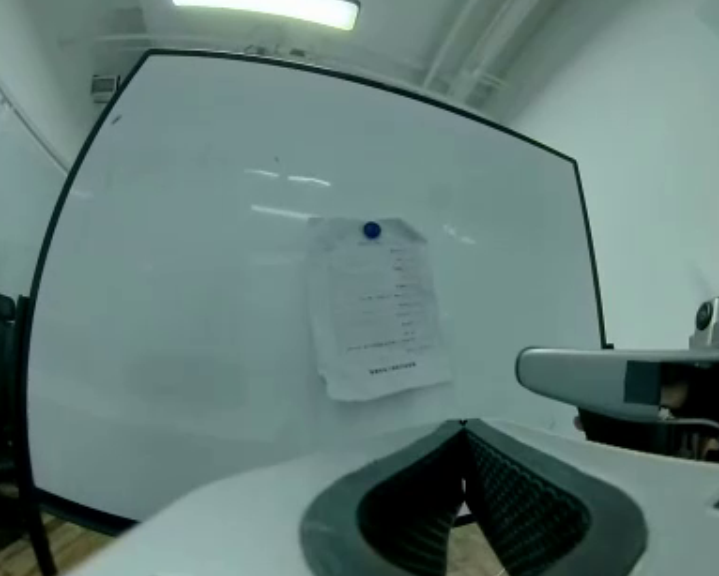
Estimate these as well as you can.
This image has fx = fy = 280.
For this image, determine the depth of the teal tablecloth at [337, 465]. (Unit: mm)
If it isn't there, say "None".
None
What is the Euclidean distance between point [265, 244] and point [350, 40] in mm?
Approx. 2620 millimetres
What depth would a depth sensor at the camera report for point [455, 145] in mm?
Approx. 583 millimetres
